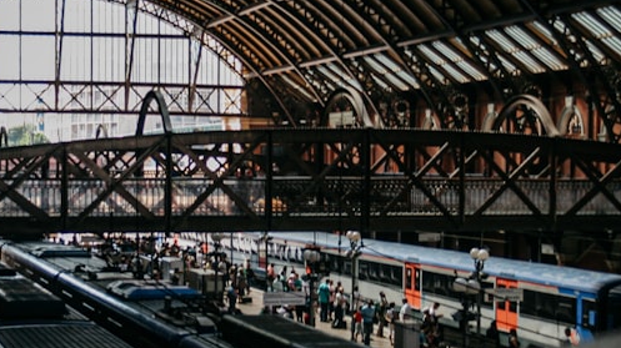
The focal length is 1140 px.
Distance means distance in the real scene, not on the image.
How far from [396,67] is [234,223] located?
26820mm

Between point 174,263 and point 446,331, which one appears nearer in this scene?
point 446,331

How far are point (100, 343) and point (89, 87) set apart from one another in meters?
47.1

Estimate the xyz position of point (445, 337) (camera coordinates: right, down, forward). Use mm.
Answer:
(3374, 4099, 28528)

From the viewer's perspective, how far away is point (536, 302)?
26.7m

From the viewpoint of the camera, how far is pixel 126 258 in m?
37.8

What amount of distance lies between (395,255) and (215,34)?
31.3 metres

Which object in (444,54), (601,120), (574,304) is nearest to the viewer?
(574,304)

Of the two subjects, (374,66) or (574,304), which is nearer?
(574,304)

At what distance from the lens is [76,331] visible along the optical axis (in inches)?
639

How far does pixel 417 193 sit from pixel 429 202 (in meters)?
10.3

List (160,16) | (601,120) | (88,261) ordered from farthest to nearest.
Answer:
(160,16)
(601,120)
(88,261)

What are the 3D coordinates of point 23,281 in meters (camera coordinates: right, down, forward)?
(-5.56, 2.08, 21.78)

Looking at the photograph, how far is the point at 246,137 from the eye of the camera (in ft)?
83.2

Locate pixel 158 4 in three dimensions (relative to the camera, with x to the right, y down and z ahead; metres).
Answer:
(-8.30, -9.24, 61.95)

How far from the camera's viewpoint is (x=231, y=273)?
40187 millimetres

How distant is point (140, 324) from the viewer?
61.3ft

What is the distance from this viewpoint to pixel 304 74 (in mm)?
57621

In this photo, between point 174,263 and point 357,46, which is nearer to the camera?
point 174,263

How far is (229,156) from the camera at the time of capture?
85.2 ft

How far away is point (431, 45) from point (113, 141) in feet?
81.1

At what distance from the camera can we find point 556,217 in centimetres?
2780

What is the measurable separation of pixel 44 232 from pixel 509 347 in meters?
10.9
